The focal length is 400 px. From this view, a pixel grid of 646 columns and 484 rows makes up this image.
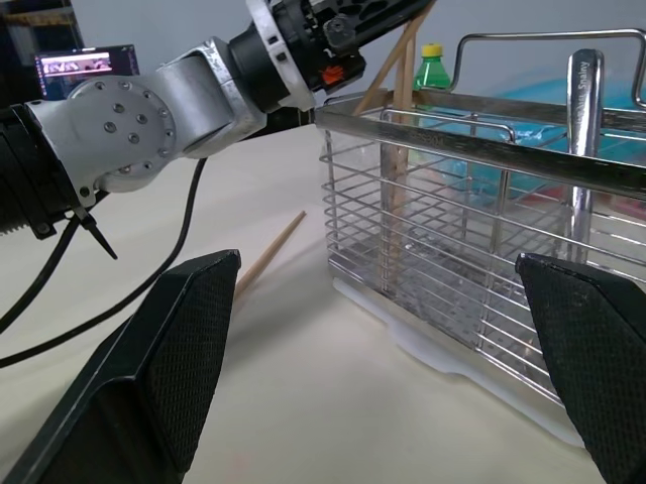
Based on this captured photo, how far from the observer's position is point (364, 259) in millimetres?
301

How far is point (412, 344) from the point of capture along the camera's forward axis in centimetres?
26.3

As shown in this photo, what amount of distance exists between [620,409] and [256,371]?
21.7 cm

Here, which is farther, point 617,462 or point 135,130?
point 135,130

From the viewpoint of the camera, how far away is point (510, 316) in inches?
8.23

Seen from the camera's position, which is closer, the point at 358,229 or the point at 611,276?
the point at 611,276

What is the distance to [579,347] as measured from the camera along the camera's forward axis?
0.074m

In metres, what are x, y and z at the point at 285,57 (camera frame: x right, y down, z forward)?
(-0.018, -0.097, 0.208)

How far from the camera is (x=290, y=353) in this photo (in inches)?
10.54

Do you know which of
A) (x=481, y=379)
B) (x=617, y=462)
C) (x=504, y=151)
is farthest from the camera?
(x=481, y=379)

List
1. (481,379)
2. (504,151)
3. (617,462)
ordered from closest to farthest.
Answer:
(617,462)
(504,151)
(481,379)

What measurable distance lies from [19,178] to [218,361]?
15.8cm

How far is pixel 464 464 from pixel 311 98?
8.18 inches

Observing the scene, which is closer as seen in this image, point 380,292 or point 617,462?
point 617,462

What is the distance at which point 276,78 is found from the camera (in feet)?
0.708

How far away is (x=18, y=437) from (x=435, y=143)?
0.274 m

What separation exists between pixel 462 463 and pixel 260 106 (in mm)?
216

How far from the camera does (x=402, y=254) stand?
0.258 metres

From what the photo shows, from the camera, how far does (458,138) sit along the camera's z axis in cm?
17.4

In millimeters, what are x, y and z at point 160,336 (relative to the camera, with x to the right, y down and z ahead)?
(-25, 15, 62)

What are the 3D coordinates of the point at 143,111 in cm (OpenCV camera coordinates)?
(-9.0, -6.7, 20.3)

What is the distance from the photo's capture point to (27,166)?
18.0 cm

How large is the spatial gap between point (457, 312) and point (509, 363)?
3.8 centimetres
